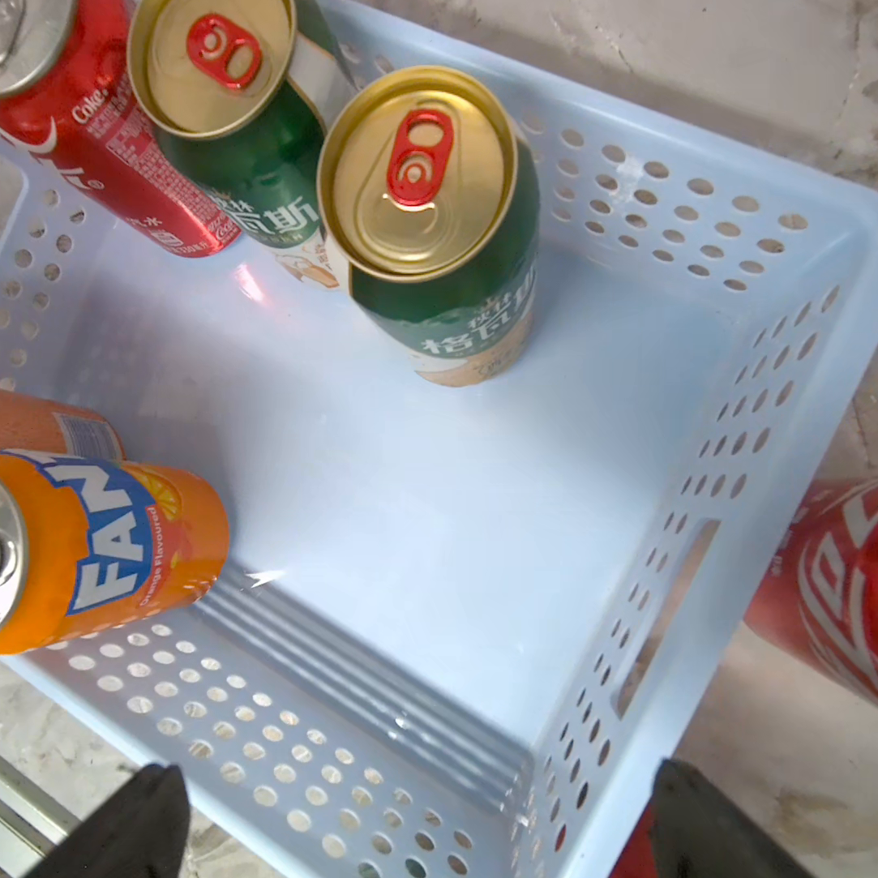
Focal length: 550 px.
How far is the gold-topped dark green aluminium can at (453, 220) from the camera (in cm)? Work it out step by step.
Actual size: about 5.4 cm
Edges: (348, 261), (538, 188)
Size in the image = sqrt((538 - 348)^2 + (261 - 188)^2) = 204 px
Distance = focal length * actual size / size in the image = 550 * 5.4 / 204 = 14.6 cm
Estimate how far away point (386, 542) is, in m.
0.260
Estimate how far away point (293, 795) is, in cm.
20.3
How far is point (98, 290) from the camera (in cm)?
29.7
